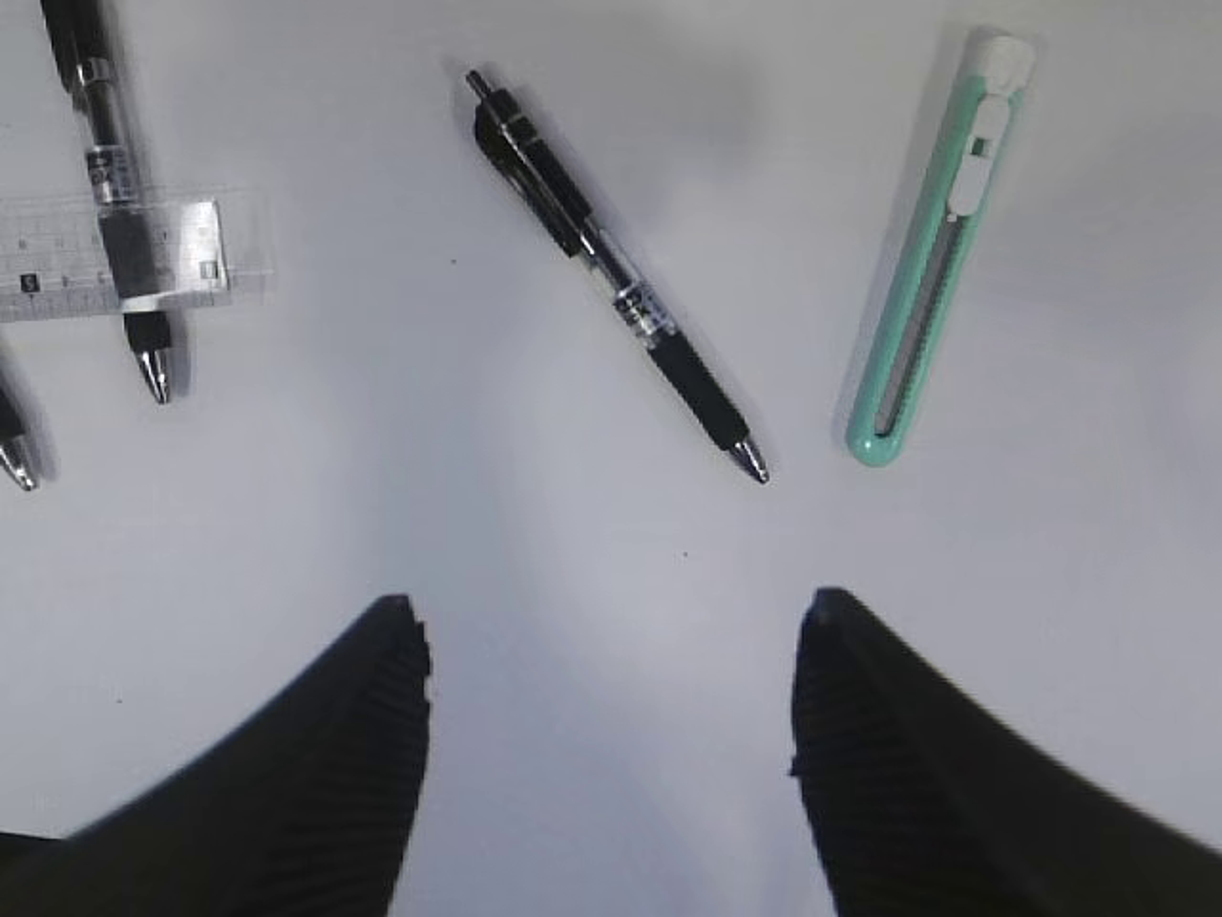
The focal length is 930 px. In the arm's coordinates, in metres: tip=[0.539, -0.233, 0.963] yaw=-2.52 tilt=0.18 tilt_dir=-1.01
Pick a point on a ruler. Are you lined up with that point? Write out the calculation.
Ruler: at (52, 258)
Spot straight below the gripper: (588, 367)
Error right in the image ≈ -0.151 m
Error up in the image ≈ 0.034 m
Image right, in the arm's axes = (cos(yaw), sin(yaw)) = (cos(-2.52), sin(-2.52)) = (-0.813, -0.582)
Image up, in the arm's axes = (-sin(yaw), cos(yaw)) = (0.582, -0.813)
Move = error right × image right + error up × image up = -0.151 × (-0.813, -0.582) + 0.034 × (0.582, -0.813) = (0.143, 0.060) m
Target = tip + move = (0.539, -0.233) + (0.143, 0.060) = (0.682, -0.173) m
Length of the move = √(0.143² + 0.060²) = 0.155 m
Lined up (within 0.02 m)? 0.155 ≥ 0.02, so no
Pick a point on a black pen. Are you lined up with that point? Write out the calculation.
Black pen: at (506, 138)
Spot straight below the gripper: (588, 367)
Error right in the image ≈ -0.022 m
Error up in the image ≈ 0.067 m
Image right, in the arm's axes = (cos(yaw), sin(yaw)) = (cos(-2.52), sin(-2.52)) = (-0.813, -0.582)
Image up, in the arm's axes = (-sin(yaw), cos(yaw)) = (0.582, -0.813)
Move = error right × image right + error up × image up = -0.022 × (-0.813, -0.582) + 0.067 × (0.582, -0.813) = (0.057, -0.042) m
Target = tip + move = (0.539, -0.233) + (0.057, -0.042) = (0.596, -0.275) m
Length of the move = √(0.057² + (-0.042)²) = 0.071 m
Lined up (within 0.02 m)? 0.071 ≥ 0.02, so no
